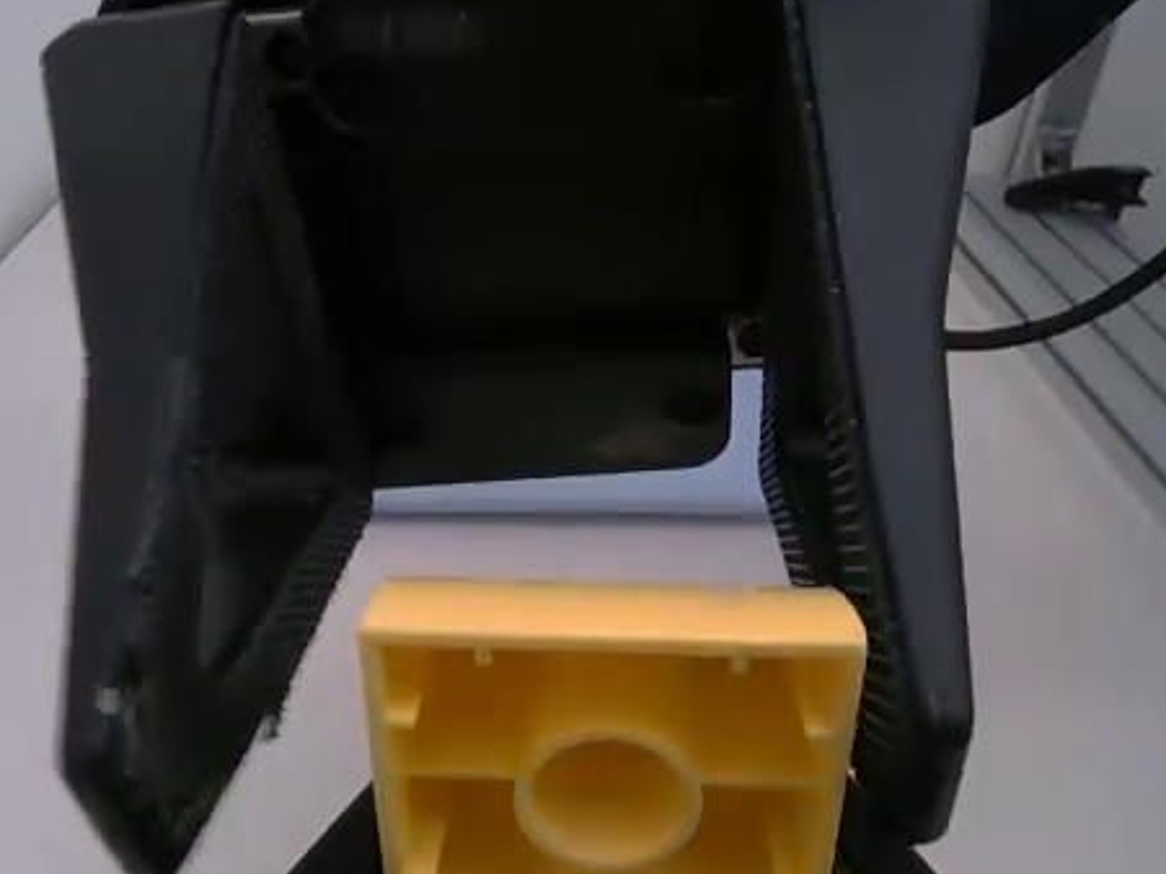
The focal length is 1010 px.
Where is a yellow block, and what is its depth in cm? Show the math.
Location: (614, 761)
Endpoints: (381, 819), (836, 819)
Apparent span = 836 - 381 = 455 px
True span: about 3.3 cm
Depth = focal length * true span / apparent span = 1010 * 3.3 / 455 = 7.3 cm
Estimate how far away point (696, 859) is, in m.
0.077
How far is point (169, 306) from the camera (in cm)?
8.3
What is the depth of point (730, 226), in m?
0.125
